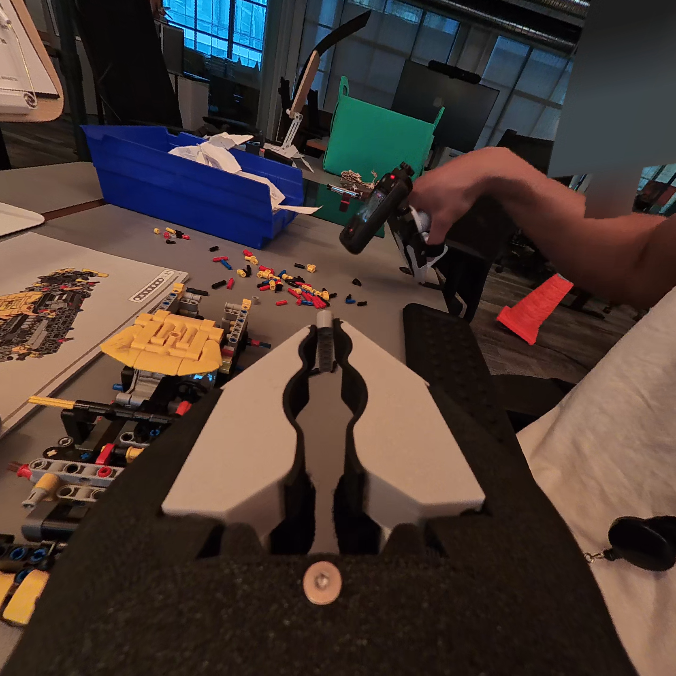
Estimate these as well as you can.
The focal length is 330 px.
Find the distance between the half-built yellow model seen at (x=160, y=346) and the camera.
Approx. 20.5 cm.
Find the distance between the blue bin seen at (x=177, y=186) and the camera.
Approx. 49.7 cm.
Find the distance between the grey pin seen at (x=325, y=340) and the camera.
Approx. 14.0 cm.
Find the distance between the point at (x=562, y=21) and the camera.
Approx. 495.5 cm.
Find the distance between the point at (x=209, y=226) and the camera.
Approx. 52.9 cm.
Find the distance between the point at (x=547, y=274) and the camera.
Approx. 377.2 cm.
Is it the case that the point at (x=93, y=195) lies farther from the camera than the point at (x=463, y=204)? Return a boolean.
True
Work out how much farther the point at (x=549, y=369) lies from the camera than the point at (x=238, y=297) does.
Approx. 161.6 cm.
